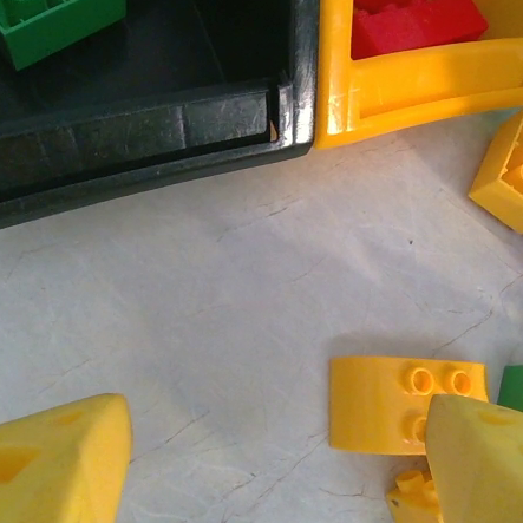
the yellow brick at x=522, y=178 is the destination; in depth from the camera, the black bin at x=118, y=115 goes farther
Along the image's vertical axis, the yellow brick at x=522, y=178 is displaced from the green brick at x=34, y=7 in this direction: down.
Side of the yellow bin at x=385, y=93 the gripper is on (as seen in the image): left
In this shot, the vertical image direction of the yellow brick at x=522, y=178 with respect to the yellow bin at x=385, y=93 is down.
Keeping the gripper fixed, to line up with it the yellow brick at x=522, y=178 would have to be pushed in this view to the left.
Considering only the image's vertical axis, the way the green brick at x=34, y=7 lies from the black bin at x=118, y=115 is up.
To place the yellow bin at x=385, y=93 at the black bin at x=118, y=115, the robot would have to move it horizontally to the left in the image.
